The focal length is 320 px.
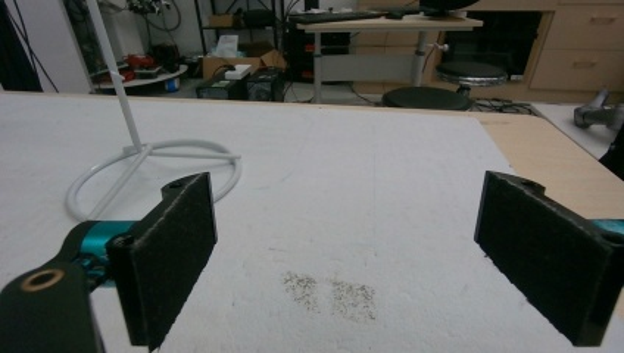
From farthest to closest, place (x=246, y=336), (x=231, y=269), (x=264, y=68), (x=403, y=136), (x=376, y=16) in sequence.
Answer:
(x=264, y=68)
(x=376, y=16)
(x=403, y=136)
(x=231, y=269)
(x=246, y=336)

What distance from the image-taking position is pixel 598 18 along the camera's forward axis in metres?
2.043

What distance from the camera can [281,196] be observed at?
0.842 feet

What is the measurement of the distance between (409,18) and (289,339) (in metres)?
1.603

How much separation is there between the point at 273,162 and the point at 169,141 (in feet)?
0.376

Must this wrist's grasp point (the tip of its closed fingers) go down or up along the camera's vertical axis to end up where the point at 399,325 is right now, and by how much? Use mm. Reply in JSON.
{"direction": "down", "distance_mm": 69}

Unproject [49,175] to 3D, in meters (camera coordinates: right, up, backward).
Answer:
(-0.240, 0.000, -0.290)

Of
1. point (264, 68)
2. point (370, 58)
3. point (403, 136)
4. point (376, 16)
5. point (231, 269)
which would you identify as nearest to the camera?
point (231, 269)

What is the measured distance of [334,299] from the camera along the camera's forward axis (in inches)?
6.84

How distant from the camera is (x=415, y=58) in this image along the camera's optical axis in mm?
1778

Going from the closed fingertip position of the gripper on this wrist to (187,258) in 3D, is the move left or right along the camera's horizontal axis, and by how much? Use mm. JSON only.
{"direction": "left", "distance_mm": 40}

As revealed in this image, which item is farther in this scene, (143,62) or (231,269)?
(143,62)

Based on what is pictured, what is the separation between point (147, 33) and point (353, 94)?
6.402ft

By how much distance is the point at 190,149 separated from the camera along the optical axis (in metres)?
0.327

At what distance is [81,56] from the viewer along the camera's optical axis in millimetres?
1896

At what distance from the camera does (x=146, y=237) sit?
6.4 centimetres

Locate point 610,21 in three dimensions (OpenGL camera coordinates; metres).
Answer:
(1.902, 0.988, -2.037)

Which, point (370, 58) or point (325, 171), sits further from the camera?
point (370, 58)

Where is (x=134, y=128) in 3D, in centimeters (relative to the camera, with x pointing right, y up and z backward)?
(-14.3, 3.8, -25.7)

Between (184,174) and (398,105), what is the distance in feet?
3.138

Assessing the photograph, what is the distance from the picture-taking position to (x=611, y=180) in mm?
304

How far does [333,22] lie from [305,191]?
126.9 cm

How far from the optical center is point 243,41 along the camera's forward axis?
113.65 inches

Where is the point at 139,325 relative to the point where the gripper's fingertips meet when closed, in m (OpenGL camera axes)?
(-0.043, -0.023, 0.049)

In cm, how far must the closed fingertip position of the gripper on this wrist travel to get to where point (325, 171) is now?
17.8

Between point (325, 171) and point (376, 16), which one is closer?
point (325, 171)

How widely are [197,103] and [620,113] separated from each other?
217.3 centimetres
